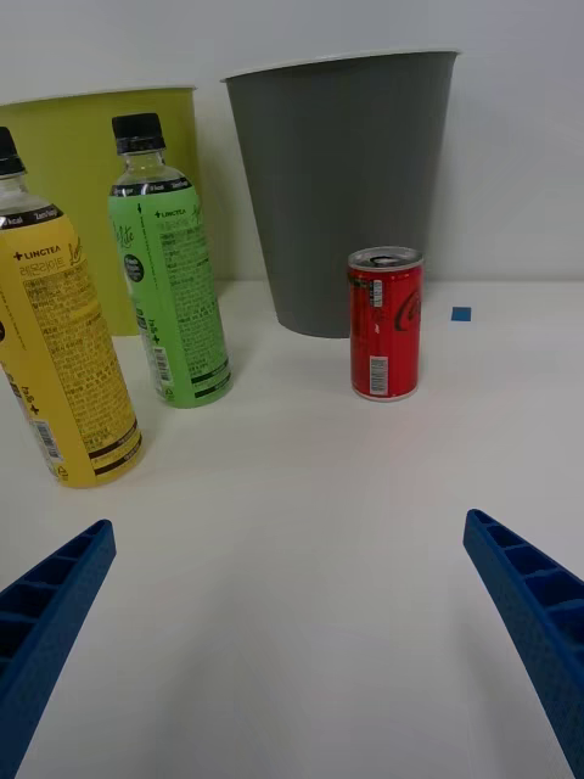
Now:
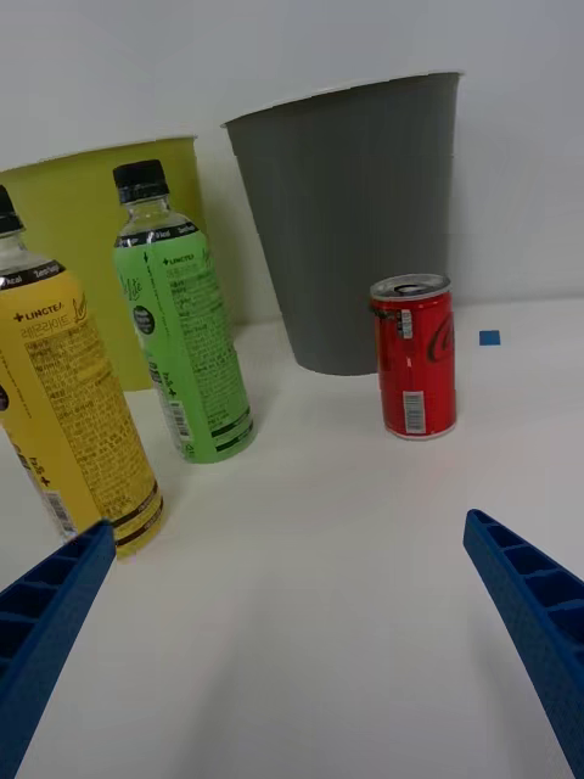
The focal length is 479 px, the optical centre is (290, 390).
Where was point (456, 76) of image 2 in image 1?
[454, 54]
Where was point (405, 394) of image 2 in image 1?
[372, 359]
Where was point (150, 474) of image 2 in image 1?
[131, 411]
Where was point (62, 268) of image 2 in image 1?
[60, 212]
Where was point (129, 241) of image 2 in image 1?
[124, 191]
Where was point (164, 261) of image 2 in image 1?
[157, 213]
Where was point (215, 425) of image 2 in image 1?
[195, 373]
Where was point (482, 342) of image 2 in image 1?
[453, 317]
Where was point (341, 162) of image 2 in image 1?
[333, 131]
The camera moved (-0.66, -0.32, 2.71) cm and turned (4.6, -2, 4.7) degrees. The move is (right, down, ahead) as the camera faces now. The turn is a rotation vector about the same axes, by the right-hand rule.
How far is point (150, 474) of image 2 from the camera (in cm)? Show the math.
Same point in image 1: (131, 411)
Lens distortion: small
Corrected for the turn = (131, 411) rotated by (-4.6, 2, -4.7) degrees = (152, 462)
Disparity in y = 462 − 474 = -12 px
Pixels from centre = 462 − 390 = 72 px
Depth = (focal length × move down − pixels from centre × move ahead) ÷ disparity = (479 × (-0.32) − 72 × 2.71) ÷ (-12) = (-153.28 − 195.12) ÷ (-12) = -348.4 ÷ (-12) = 29.0 cm
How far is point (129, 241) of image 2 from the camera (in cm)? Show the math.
Same point in image 1: (124, 191)
Lens distortion: small
Corrected for the turn = (124, 191) rotated by (-4.6, 2, -4.7) degrees = (133, 250)
Disparity in y = 250 − 241 = 9 px, too small to triangulate
Depth by eye ≈ 29.4 cm
